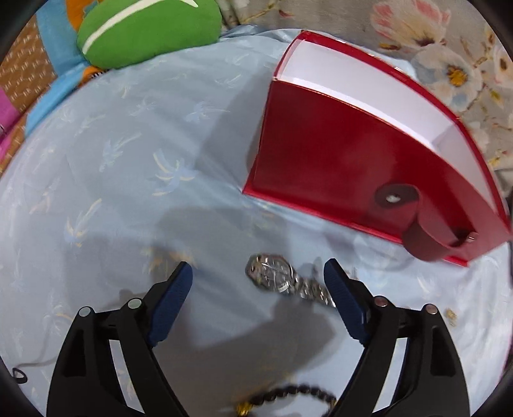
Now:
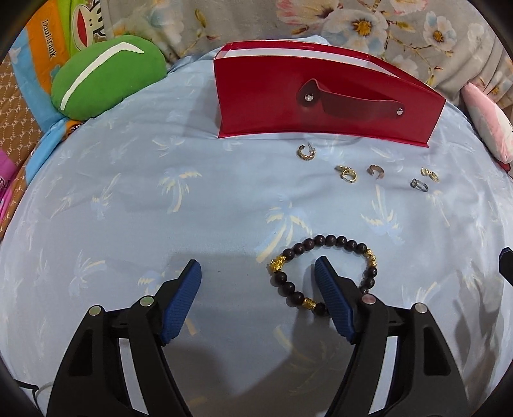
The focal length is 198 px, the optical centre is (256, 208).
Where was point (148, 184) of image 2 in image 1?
[128, 243]
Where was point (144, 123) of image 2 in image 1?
[157, 111]
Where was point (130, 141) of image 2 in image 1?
[130, 139]
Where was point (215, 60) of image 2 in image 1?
[273, 83]
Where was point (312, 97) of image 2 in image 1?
[397, 199]
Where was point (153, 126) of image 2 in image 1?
[166, 124]
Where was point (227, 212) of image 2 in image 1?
[215, 342]
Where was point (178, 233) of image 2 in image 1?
hidden
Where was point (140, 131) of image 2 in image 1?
[148, 123]
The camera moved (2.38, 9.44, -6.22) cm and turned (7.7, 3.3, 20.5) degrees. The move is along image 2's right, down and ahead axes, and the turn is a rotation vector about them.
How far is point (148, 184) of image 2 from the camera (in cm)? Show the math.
Same point in image 1: (128, 243)
Lens distortion: too large to triangulate
Depth by eye ≈ 16.9 cm
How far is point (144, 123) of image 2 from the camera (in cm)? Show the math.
Same point in image 1: (157, 111)
Lens distortion: too large to triangulate
Depth by eye ≈ 25.4 cm
